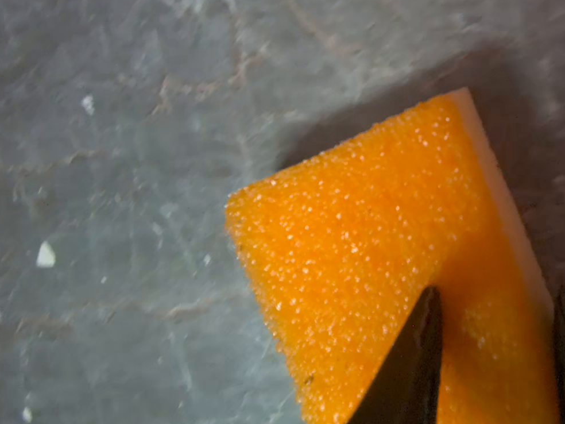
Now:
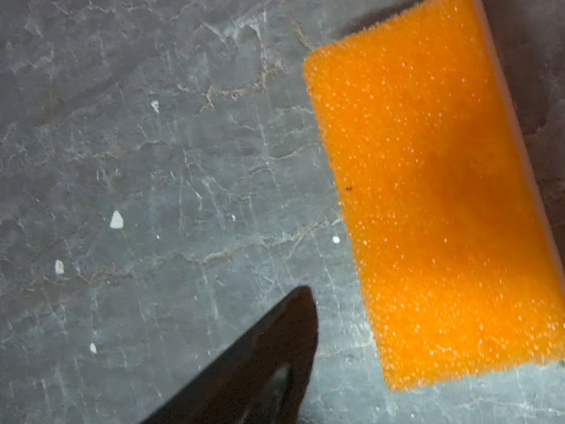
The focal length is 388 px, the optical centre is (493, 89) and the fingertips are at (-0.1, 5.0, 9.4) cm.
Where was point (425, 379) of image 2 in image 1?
out of view
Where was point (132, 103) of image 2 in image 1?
[55, 100]
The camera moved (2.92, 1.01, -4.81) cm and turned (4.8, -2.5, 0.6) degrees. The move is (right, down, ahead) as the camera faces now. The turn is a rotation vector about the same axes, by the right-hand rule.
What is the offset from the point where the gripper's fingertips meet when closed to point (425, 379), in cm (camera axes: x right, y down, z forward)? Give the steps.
Same point in image 1: out of view, so can't triangulate
Depth ≈ 12.8 cm
Right of the camera ≈ -2.2 cm
Down from the camera ≈ 9.0 cm
Offset = (right, down, depth) - fingertips = (-2.2, 9.0, 12.8) - (-0.1, 5.0, 9.4) = (-2.1, 4.0, 3.4) cm
Would the fingertips close on that exact spot? no
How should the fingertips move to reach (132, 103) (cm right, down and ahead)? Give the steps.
Same point in image 1: (55, 100)
Lens distortion: small
Without the rotation = (55, 100) rotated by (-4.8, 2.5, -0.6) degrees = (89, 136)
Parallax in x = 89 - 132 = -43 px
Pixels from centre = 89 - 493 = -404 px
Depth = (focal length · move right - pixels from centre · move ahead) / parallax = (388 · 2.92 - (-404) · (-4.81)) / (-43) = (1132.96 - 1943.24) / (-43) = -810.28 / (-43) = 18.8 cm
Right of the camera = (x - centre x) · depth / focal length = (132 - 493) · 18.8 / 388 = -17.5 cm
Down from the camera = (y - centre y) · depth / focal length = (103 - 89) · 18.8 / 388 = 0.7 cm
Offset = (right, down, depth) - fingertips = (-17.5, 0.7, 18.8) - (-0.1, 5.0, 9.4) = (-17.4, -4.3, 9.4) cm
Would the fingertips close on that exact spot? no
